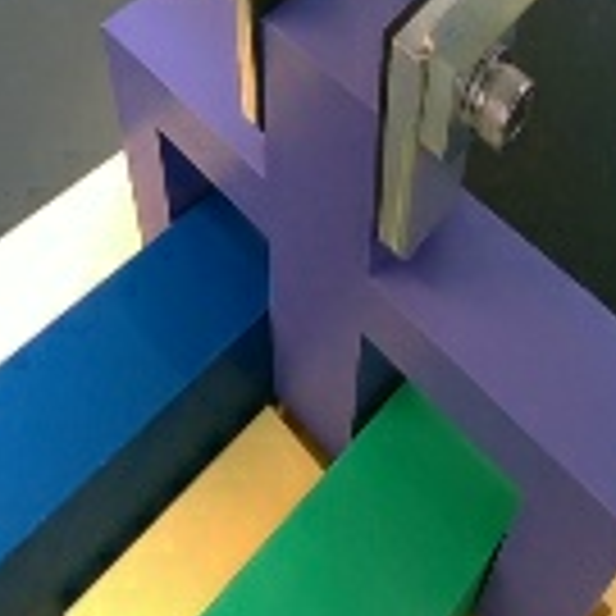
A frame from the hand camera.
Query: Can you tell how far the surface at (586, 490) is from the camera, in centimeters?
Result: Its depth is about 12.5cm.
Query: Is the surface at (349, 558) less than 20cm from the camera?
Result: yes
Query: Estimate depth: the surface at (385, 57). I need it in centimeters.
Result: The surface at (385, 57) sits about 11.3cm away.
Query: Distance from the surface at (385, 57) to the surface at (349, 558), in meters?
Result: I'd say 0.085m.
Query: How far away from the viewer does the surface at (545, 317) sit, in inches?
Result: 5.6in from the camera.
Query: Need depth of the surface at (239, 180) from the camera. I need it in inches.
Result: 6.6in or so.
